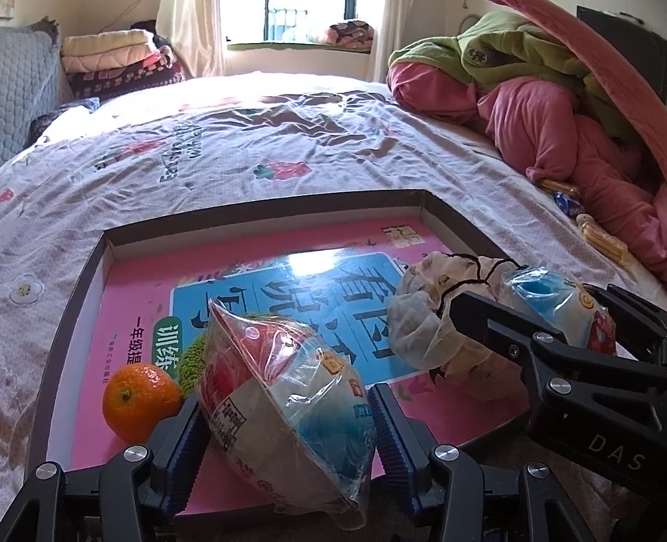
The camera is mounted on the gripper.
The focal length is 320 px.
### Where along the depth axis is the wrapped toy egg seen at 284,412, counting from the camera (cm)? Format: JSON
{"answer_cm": 7.6}

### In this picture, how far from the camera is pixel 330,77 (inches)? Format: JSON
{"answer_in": 50.0}

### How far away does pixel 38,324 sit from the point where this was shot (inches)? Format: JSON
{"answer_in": 6.5}

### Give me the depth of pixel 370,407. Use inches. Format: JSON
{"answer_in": 4.0}

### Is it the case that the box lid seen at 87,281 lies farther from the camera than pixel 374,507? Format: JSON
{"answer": true}

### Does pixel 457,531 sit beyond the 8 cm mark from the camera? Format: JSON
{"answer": false}

